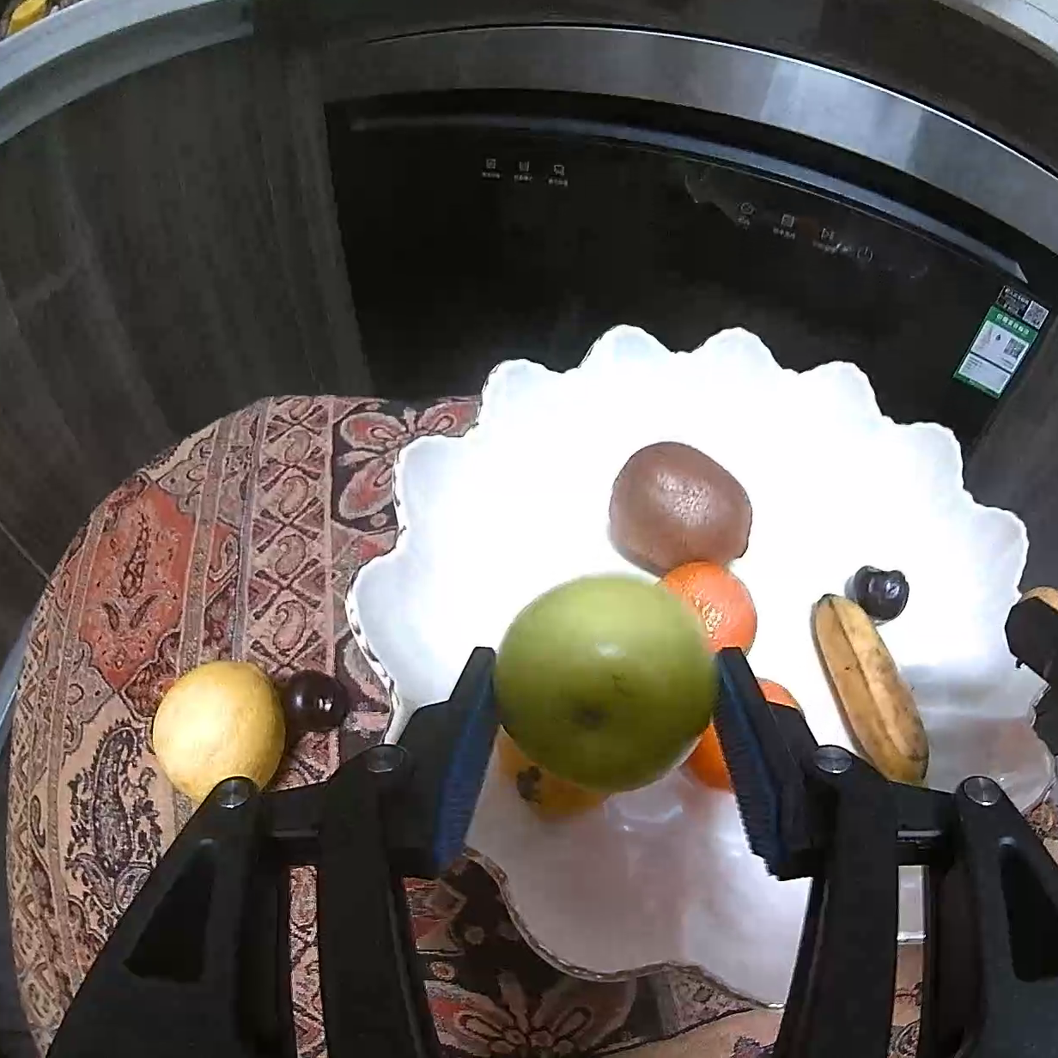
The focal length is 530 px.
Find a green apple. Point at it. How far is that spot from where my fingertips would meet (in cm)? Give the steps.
Where the fingertips would meet: at (604, 662), depth ~ 13.1 cm
Green apple: at (606, 683), depth ~ 8.8 cm
Ahead = object depth - fingertip depth = 8.8 - 13.1 = -4.3 cm
Right of the fingertips ~ 0.0 cm
Down from the fingertips ~ -0.7 cm
Straight-line distance = sqrt(ahead**2 + right**2 + down**2) = sqrt((-4.3)**2 + 0.0**2 + (-0.7)**2) = 4.4 cm
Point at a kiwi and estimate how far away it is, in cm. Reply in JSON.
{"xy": [680, 505], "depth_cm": 21.0}
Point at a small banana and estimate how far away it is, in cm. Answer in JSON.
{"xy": [868, 686], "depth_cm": 18.9}
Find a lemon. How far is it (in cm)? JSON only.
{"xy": [218, 727], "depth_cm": 14.0}
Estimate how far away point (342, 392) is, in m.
0.556
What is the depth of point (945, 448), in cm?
22.9
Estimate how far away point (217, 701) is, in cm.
14.5
